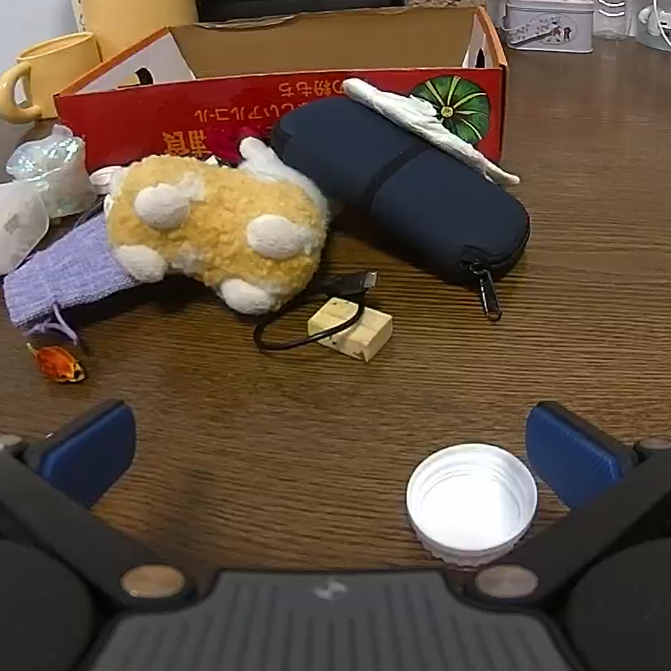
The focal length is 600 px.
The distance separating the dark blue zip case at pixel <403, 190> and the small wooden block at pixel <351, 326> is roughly three inches.
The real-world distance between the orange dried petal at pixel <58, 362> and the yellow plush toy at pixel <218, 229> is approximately four inches.
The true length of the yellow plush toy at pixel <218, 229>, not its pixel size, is four inches.
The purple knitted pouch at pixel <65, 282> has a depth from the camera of eleven inches.
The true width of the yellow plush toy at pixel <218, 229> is three inches.
